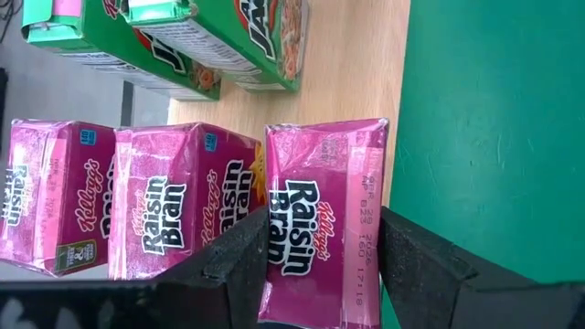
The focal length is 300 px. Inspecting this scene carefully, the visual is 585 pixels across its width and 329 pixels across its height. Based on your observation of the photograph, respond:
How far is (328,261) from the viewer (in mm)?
96

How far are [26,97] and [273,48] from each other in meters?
2.284

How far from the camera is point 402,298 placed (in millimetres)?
82

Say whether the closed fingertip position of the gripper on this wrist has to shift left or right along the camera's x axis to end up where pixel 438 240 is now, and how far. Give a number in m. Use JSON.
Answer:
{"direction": "right", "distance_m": 0.027}

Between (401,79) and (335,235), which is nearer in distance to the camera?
(335,235)

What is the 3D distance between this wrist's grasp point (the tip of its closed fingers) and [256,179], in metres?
0.061

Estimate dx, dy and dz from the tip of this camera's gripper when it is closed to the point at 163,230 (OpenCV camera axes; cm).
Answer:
(-6.1, 0.5, 0.4)

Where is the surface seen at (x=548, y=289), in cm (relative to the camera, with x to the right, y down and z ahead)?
(3.4, 1.7, 4.0)

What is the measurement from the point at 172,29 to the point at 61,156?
7.7 centimetres

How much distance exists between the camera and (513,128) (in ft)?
1.011

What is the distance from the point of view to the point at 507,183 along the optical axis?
307 mm

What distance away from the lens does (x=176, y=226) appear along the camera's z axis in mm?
113

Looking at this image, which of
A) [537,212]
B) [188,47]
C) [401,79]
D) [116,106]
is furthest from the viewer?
[116,106]

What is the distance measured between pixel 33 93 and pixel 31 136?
2.201 meters

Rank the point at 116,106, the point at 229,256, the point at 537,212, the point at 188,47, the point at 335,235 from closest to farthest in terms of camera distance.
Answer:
the point at 229,256 → the point at 335,235 → the point at 188,47 → the point at 537,212 → the point at 116,106

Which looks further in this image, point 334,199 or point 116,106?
point 116,106

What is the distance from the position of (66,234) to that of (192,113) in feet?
0.474

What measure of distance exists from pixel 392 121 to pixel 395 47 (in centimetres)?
5.2

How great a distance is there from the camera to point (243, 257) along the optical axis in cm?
7.0

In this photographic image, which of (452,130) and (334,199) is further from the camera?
(452,130)

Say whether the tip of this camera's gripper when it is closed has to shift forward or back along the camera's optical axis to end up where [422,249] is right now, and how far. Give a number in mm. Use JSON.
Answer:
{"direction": "back", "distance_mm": 38}

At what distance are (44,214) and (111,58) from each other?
0.085m

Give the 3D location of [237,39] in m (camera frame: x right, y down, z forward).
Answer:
(-0.029, -0.063, 0.146)

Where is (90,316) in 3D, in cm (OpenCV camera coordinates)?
(-2.6, 1.9, 3.7)

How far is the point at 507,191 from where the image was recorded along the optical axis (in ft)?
1.007

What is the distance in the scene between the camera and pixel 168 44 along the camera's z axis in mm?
147

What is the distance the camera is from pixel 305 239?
98mm
